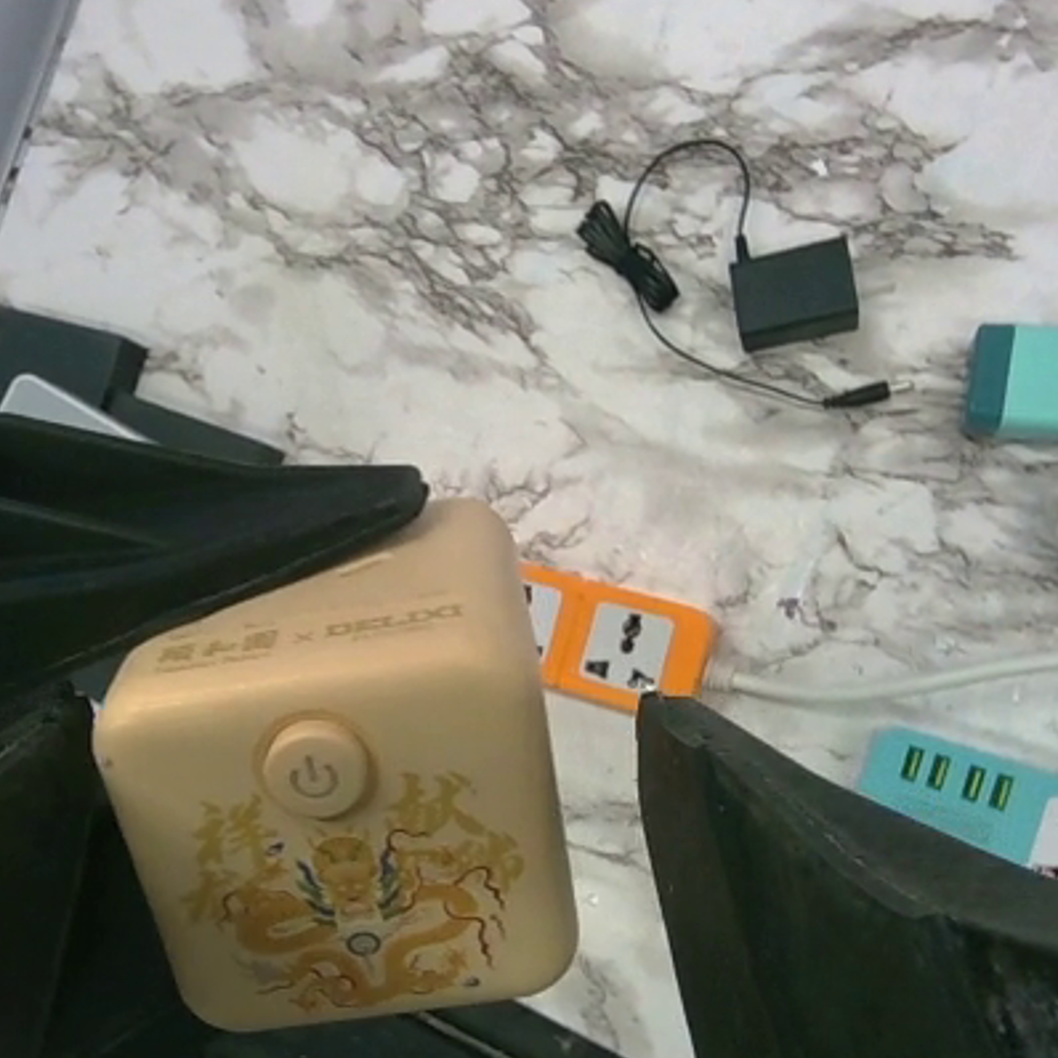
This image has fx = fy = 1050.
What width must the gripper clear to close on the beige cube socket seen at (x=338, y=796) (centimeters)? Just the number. 5.3
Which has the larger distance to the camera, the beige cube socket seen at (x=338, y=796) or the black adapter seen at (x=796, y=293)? black adapter
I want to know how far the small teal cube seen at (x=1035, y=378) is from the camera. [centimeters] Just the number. 39.7
